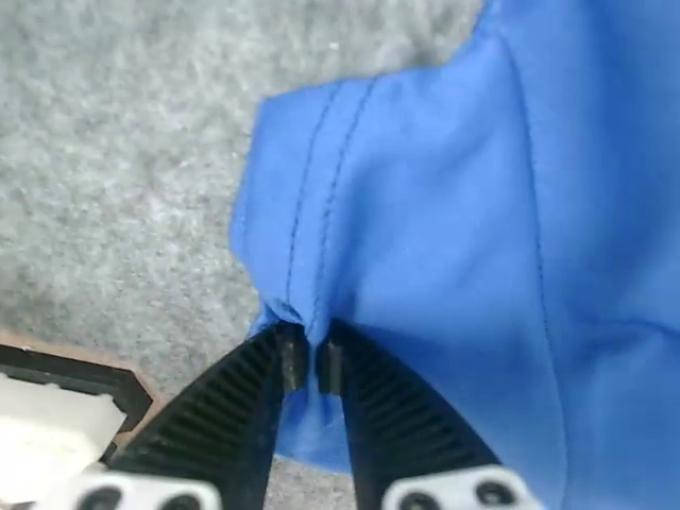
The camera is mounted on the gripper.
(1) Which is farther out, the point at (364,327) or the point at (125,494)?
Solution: Of the point at (364,327) and the point at (125,494), the camera is farther from the point at (364,327).
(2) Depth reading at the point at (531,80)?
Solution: The estimated depth of the point at (531,80) from the camera is 8.6 cm.
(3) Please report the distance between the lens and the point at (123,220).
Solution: In this image, the depth of the point at (123,220) is roughly 11.0 cm.
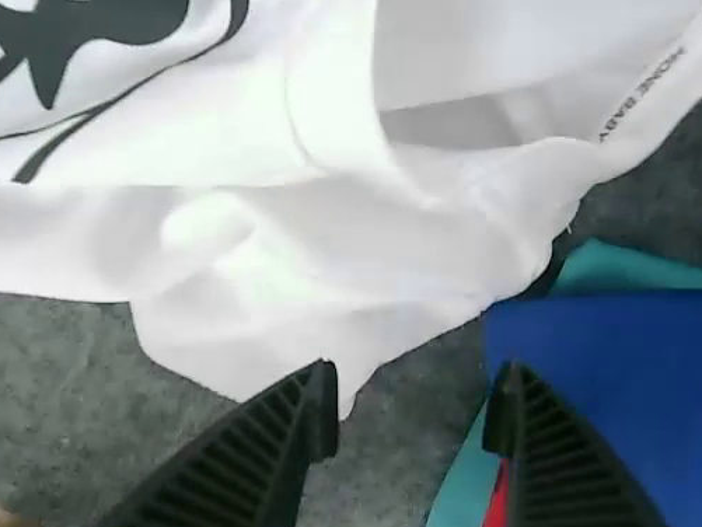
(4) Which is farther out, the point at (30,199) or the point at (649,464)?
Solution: Of the point at (30,199) and the point at (649,464), the camera is farther from the point at (30,199).
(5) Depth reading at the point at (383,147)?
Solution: The estimated depth of the point at (383,147) from the camera is 17.3 cm.
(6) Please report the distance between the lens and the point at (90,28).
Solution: In this image, the depth of the point at (90,28) is roughly 17.3 cm.
